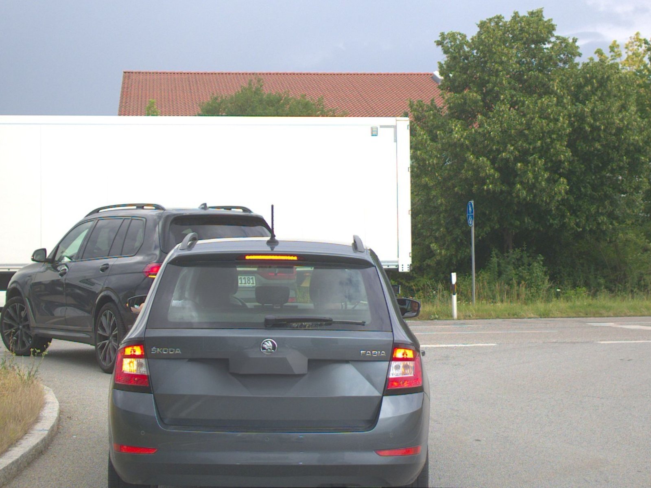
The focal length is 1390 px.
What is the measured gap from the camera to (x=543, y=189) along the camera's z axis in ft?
123

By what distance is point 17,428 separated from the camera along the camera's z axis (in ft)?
30.5

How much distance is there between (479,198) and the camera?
38512 mm

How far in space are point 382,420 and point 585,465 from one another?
3.05 meters

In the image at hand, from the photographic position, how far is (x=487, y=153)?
37.9 meters

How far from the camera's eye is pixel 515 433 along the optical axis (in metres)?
10.6

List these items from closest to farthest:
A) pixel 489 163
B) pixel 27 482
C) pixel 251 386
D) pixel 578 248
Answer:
pixel 251 386, pixel 27 482, pixel 489 163, pixel 578 248

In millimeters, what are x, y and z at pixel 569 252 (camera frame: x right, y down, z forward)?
(7224, 257, 41329)

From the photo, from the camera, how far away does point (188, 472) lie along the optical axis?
643cm

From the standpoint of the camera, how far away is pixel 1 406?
1080cm

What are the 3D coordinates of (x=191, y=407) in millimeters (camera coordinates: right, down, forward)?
(-624, 753, 6476)

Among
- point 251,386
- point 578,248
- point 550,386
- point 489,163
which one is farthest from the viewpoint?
point 578,248

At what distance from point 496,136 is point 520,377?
2345 centimetres

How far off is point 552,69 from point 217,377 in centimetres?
3511

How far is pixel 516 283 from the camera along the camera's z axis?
38086mm

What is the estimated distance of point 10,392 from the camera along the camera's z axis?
1175cm

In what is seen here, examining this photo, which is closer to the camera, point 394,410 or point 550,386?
point 394,410

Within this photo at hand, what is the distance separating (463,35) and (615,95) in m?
4.68

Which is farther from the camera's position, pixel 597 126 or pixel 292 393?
pixel 597 126

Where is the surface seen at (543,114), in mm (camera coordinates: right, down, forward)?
(5882, -3486, 37555)

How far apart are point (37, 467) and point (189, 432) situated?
2.52 metres

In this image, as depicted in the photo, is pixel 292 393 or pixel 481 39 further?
pixel 481 39

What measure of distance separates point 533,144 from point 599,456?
92.9 ft
